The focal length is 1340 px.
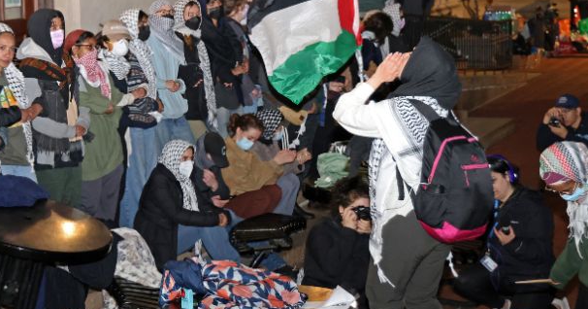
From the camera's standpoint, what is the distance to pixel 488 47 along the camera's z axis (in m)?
23.6

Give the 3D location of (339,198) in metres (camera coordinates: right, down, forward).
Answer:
(0.30, 0.29, 8.88)

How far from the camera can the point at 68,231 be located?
7.42 meters

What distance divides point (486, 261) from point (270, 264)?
1.86 metres

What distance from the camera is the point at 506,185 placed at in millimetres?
9086

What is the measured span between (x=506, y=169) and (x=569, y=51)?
19051 millimetres

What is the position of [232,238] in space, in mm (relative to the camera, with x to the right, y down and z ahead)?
(-476, 649, 10342)

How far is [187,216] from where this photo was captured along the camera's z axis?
390 inches

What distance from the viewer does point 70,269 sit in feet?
28.2

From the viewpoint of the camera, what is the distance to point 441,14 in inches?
1018

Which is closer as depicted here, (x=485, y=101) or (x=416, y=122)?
(x=416, y=122)

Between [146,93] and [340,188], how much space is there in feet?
8.01

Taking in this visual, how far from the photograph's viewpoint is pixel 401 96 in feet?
24.4

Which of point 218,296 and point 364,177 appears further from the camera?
point 364,177

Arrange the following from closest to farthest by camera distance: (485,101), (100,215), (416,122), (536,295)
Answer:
(416,122) → (536,295) → (100,215) → (485,101)

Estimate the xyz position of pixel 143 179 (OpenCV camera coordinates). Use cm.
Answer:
(-126, 21, 1111)

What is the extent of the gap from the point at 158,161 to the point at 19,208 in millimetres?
2468

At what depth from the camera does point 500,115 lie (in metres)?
19.4

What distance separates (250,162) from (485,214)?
4153mm

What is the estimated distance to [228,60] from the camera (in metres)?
12.3

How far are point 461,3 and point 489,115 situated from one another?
8676mm

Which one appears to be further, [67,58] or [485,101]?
[485,101]

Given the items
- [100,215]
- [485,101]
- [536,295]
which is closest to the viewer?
[536,295]
